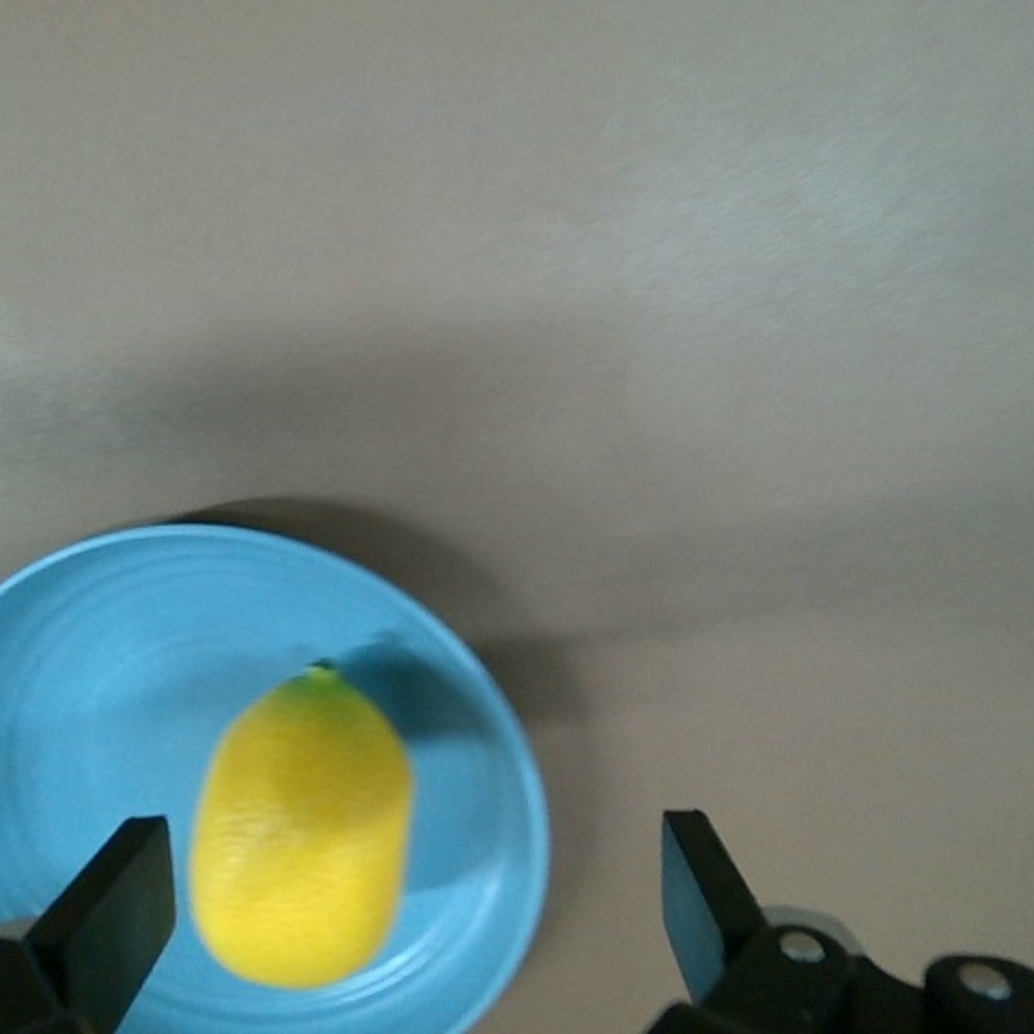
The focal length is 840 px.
Operator: what length is the yellow lemon
[centimetres] Return JSON.
Robot: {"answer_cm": 8.6}
Operator: I want to know how far the blue plate is from the camera. [centimetres] Return JSON.
Robot: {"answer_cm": 26.0}
Operator: Looking at the yellow lemon, how wide is it, in centimetres? Return JSON.
Robot: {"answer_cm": 5.7}
Operator: dist the yellow lemon at (304, 828) to the blue plate at (39, 688), in centimetres? Return JSON.
Robot: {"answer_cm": 10.9}
